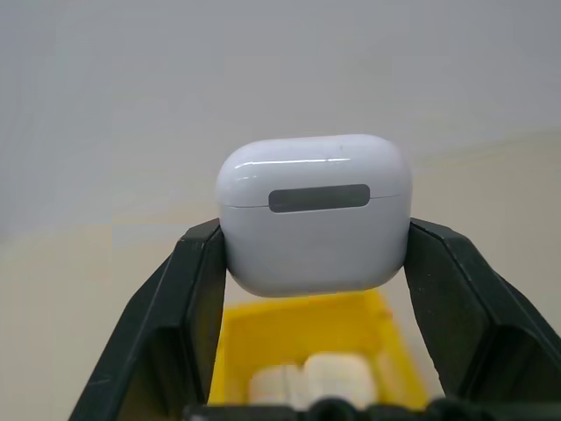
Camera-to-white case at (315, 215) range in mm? ~84mm
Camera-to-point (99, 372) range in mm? ~56mm
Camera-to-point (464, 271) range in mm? ~67mm
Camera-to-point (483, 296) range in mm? ~63mm
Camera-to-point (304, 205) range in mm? ~83mm
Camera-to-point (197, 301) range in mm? ~65mm
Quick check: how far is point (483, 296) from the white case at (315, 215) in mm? ~39mm
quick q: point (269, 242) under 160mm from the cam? yes
